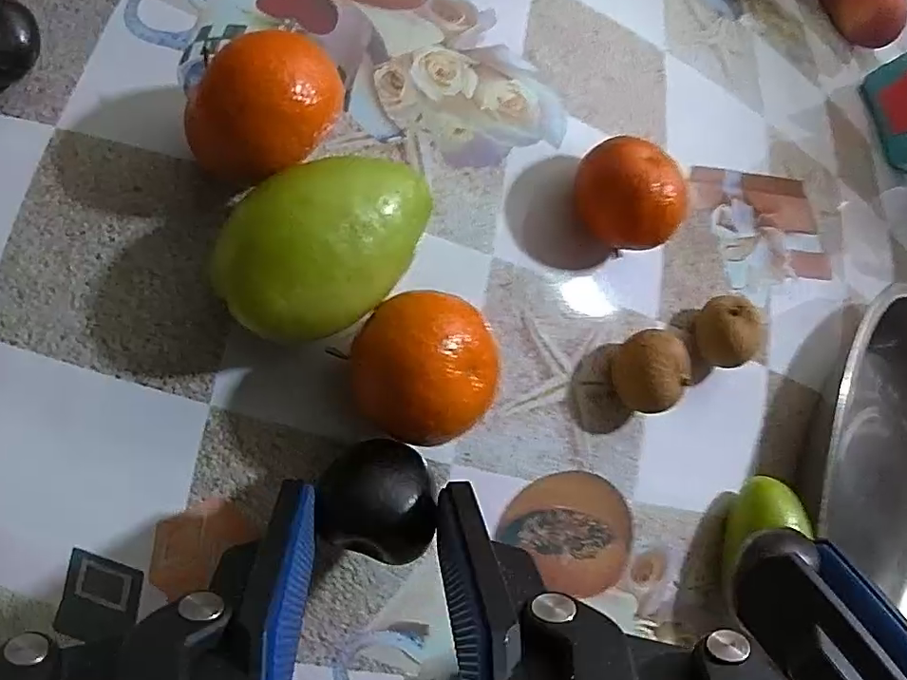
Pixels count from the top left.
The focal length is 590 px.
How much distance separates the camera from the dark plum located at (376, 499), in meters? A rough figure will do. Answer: 0.12 m
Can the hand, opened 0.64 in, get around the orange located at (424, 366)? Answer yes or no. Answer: no
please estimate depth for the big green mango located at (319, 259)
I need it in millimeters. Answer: 119 mm
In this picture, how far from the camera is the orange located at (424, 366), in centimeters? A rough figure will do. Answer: 13 cm
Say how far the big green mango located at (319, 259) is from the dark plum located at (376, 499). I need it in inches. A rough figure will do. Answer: 2 in
